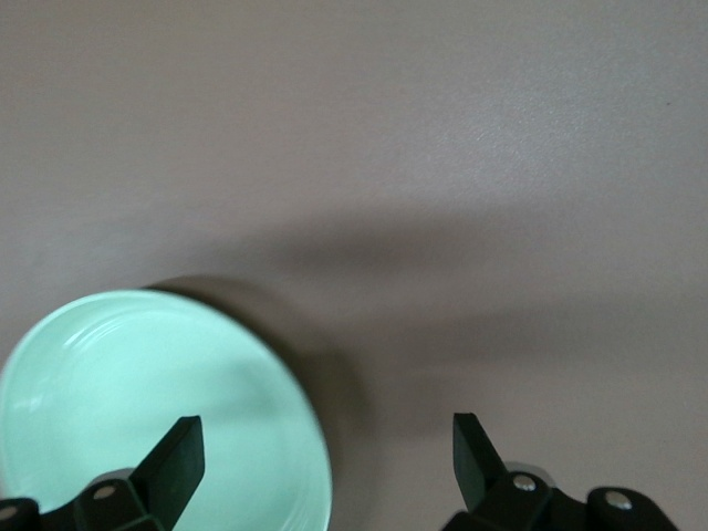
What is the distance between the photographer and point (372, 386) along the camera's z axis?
0.737 ft

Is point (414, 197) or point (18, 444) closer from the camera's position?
point (414, 197)

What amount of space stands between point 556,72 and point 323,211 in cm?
12.2

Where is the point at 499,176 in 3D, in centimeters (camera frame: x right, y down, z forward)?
(6.6, -4.2, 19.7)

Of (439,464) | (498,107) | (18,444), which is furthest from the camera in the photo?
(18,444)

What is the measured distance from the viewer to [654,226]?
0.188 meters

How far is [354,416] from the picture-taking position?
0.752 feet

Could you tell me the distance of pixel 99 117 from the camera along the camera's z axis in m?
0.229

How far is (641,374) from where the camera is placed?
0.199 metres

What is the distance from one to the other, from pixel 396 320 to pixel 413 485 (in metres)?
0.092

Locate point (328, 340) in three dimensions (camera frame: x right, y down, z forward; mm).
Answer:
(-15, 38, 225)

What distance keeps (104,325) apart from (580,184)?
0.852 ft

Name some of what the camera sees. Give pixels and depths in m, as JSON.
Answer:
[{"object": "light green plate", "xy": [143, 386], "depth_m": 0.246}]

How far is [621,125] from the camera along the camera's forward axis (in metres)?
0.184

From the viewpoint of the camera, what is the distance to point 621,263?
193mm

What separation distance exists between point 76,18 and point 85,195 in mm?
92

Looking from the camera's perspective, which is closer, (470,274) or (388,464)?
(470,274)

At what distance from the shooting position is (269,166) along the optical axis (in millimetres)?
216
